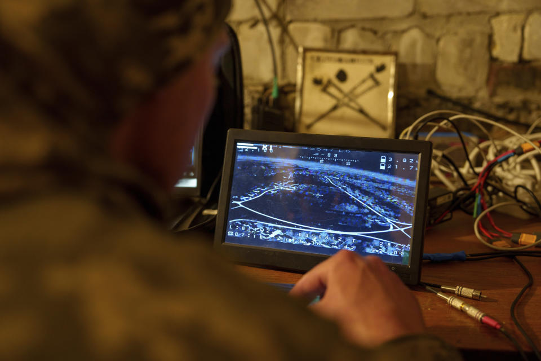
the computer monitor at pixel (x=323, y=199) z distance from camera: 73.5 cm
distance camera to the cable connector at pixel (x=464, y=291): 68.2 cm
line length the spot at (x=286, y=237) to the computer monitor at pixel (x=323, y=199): 6.2 cm
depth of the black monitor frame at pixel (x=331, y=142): 74.2 cm
